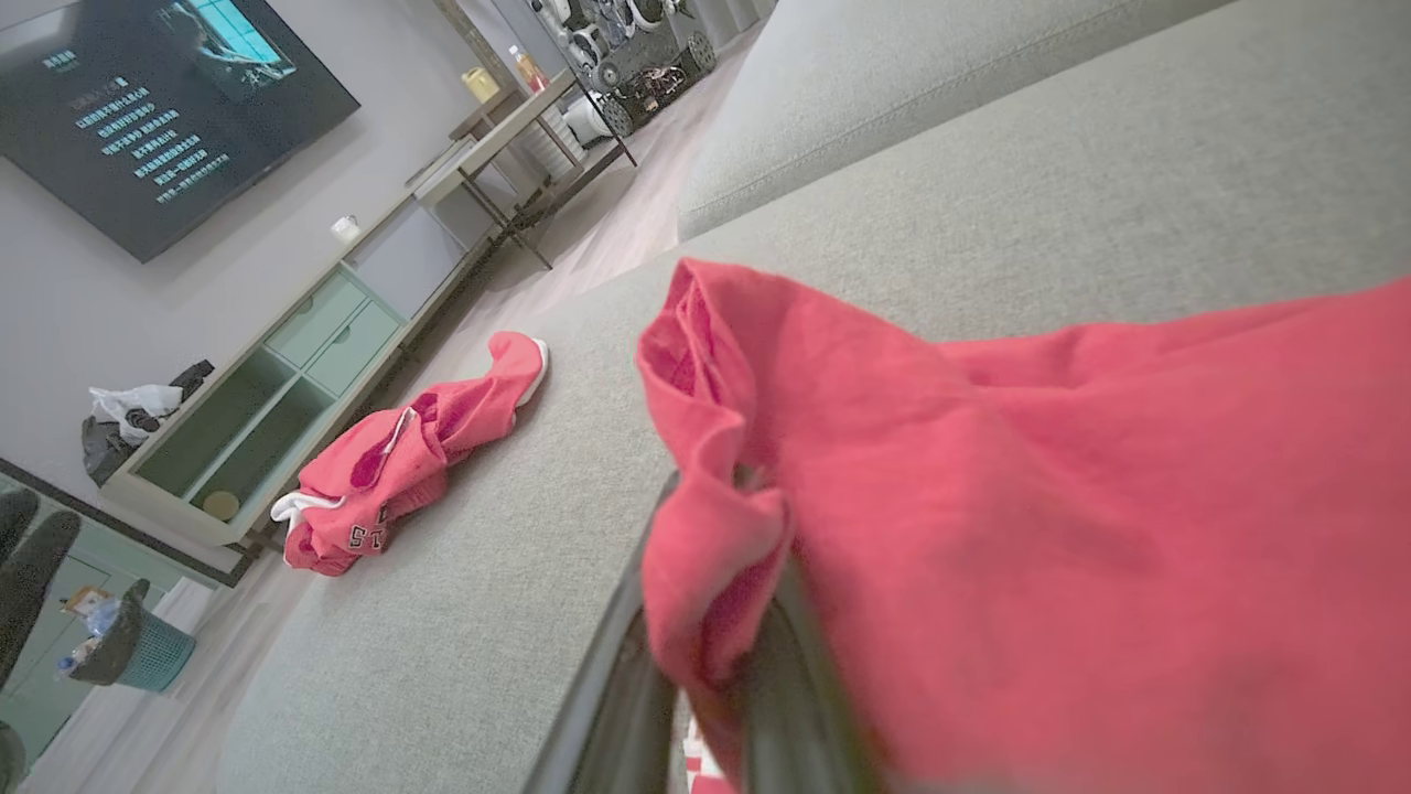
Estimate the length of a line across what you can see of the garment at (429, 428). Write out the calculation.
Real size ≈ 23.2 cm
Edge pixels: (287, 561), (528, 337)
Size in pixels = sqrt((528 - 287)^2 + (561 - 337)^2) = 329 px
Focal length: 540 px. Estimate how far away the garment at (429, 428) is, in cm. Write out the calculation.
Distance = focal length * real size / size in pixels = 540 * 23.2 / 329 = 38.1 cm
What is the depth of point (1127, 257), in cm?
16.9
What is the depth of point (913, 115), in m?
0.465
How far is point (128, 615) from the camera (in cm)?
151.9
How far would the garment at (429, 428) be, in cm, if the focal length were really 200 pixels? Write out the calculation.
Distance = focal length * real size / size in pixels = 200 * 23.2 / 329 = 14.1 cm
